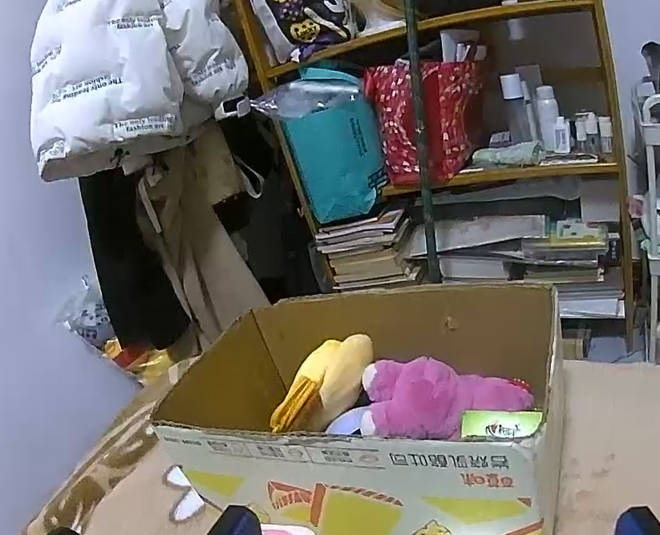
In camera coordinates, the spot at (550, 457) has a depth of 8.6 inches.
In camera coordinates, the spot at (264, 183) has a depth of 48.7 inches.
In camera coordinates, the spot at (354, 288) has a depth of 45.7 inches.
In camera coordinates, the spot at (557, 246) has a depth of 36.9 inches.
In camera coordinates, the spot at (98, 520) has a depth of 15.8 inches.
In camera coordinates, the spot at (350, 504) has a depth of 10.0 inches.
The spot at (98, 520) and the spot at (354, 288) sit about 32.9 inches from each other.
